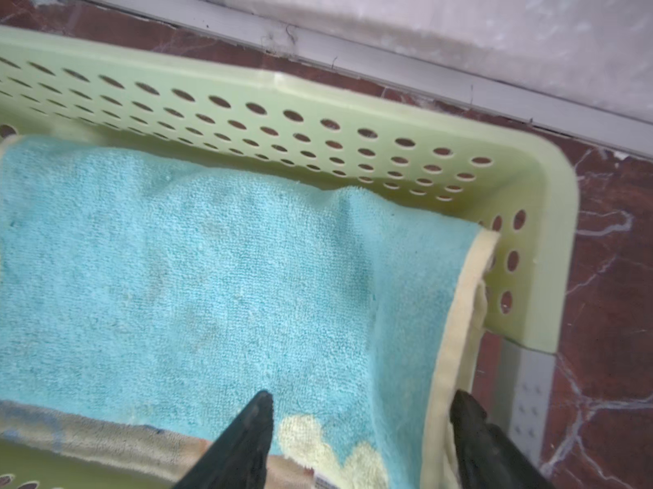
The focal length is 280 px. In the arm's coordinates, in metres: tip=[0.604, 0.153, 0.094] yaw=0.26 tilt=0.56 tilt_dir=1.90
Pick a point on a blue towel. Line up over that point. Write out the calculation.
Blue towel: pixel (187, 286)
Going straight down, the gripper lands at: (358, 371)
Gap right in the image ≈ -0.085 m
Gap up in the image ≈ 0.036 m
Image right, in the arm's axes = (cos(yaw), sin(yaw)) = (cos(0.26), sin(0.26)) = (0.966, 0.257)
Image up, in the arm's axes = (-sin(yaw), cos(yaw)) = (-0.257, 0.966)
Move = gap right × image right + gap up × image up = -0.085 × (0.966, 0.257) + 0.036 × (-0.257, 0.966) = (-0.091, 0.013) m
Goal = tip + move = (0.604, 0.153) + (-0.091, 0.013) = (0.513, 0.166) m
Distance to move = √((-0.091)² + 0.013²) = 0.092 m
Lined up already (within 0.02 m)? 0.092 ≥ 0.02, so no
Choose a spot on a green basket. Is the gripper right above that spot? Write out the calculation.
Green basket: pixel (71, 89)
Going straight down, the gripper lands at: (358, 371)
Gap right in the image ≈ -0.127 m
Gap up in the image ≈ 0.119 m
Image right, in the arm's axes = (cos(yaw), sin(yaw)) = (cos(0.26), sin(0.26)) = (0.966, 0.257)
Image up, in the arm's axes = (-sin(yaw), cos(yaw)) = (-0.257, 0.966)
Move = gap right × image right + gap up × image up = -0.127 × (0.966, 0.257) + 0.119 × (-0.257, 0.966) = (-0.153, 0.082) m
Goal = tip + move = (0.604, 0.153) + (-0.153, 0.082) = (0.451, 0.235) m
Distance to move = √((-0.153)² + 0.082²) = 0.174 m
Lined up (within 0.02 m)? 0.174 ≥ 0.02, so no
